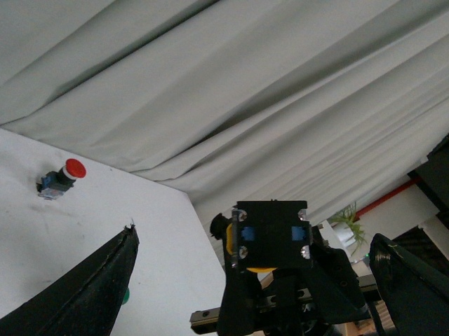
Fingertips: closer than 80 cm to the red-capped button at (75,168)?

yes

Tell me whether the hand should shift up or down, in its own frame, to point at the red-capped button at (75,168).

down

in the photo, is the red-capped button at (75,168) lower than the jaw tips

no

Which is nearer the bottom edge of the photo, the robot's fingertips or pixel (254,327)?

pixel (254,327)

